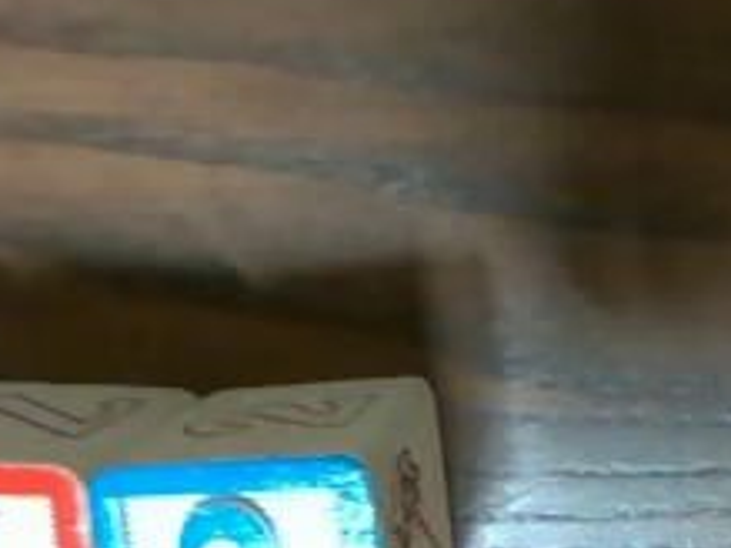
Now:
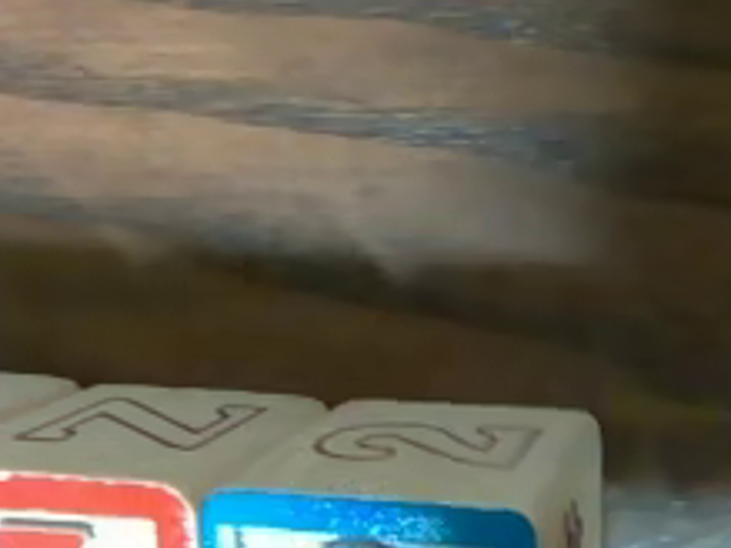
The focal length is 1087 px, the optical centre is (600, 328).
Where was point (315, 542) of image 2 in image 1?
[189, 503]
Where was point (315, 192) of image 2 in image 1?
[179, 211]
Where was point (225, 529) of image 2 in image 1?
[111, 501]
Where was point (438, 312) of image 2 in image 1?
[292, 313]
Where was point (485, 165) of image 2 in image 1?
[327, 187]
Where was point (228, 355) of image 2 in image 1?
[106, 355]
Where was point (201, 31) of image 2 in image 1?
[72, 72]
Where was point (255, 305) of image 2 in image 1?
[129, 311]
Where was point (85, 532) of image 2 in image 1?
out of view
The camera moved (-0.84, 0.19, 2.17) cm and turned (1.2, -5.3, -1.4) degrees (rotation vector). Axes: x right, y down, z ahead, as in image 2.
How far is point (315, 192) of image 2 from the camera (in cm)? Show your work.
In image 1: (179, 211)
Lens distortion: small
Corrected for the turn = (179, 211) rotated by (-1.2, 5.3, 1.4) degrees = (294, 228)
Disparity in y = 228 - 192 = 36 px
Pixels from centre = 228 - 328 = -100 px
Depth = (focal length · move down - pixels from centre · move ahead) / disparity = (1087 · 0.19 - (-100) · 2.17) / 36 = (206.53 - (-217)) / 36 = 423.53 / 36 = 11.8 cm
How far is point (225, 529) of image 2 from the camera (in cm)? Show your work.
In image 1: (111, 501)
Lens distortion: small
Corrected for the turn = (111, 501) rotated by (-1.2, 5.3, 1.4) degrees = (222, 507)
Disparity in y = 507 - 529 = -22 px
Pixels from centre = 507 - 328 = 179 px
Depth = (focal length · move down - pixels from centre · move ahead) / disparity = (1087 · 0.19 - 179 · 2.17) / (-22) = (206.53 - 388.43) / (-22) = -181.9 / (-22) = 8.3 cm
